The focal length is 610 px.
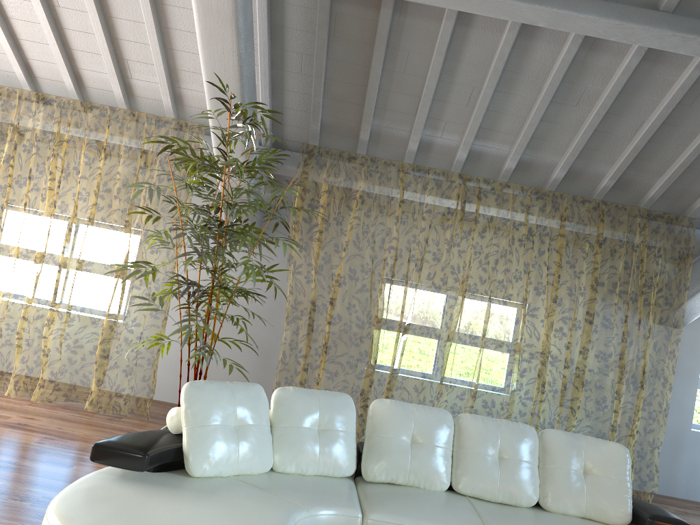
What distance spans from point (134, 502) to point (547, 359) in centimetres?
1258

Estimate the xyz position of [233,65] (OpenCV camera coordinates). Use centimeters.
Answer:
(-77, -131, 403)

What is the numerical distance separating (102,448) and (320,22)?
3.11 m

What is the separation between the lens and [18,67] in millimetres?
5114

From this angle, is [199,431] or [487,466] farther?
[487,466]

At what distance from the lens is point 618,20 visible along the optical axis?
3675 millimetres

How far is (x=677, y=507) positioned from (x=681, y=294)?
554 cm

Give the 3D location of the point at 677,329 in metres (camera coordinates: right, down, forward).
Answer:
(5.53, 1.13, 10.24)

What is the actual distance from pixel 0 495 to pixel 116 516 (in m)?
1.33

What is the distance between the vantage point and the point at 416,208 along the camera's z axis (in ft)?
37.4

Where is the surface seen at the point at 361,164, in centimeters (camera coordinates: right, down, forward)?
(23, -187, 1158)

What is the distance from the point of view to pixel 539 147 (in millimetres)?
5038

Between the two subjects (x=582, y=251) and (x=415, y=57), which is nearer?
(x=415, y=57)

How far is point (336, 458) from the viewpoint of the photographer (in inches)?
123

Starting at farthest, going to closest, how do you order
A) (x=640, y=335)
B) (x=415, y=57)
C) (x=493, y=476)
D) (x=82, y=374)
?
(x=82, y=374) → (x=640, y=335) → (x=415, y=57) → (x=493, y=476)

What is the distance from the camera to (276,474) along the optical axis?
2997mm

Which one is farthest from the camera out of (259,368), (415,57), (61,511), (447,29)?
(259,368)

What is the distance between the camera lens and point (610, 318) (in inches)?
408

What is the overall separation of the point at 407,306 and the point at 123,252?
10980 millimetres

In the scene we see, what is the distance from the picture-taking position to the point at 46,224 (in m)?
18.9

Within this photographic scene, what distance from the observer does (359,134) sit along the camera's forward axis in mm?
5246

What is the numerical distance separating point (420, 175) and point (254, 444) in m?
8.94

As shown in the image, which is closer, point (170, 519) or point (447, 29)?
point (170, 519)
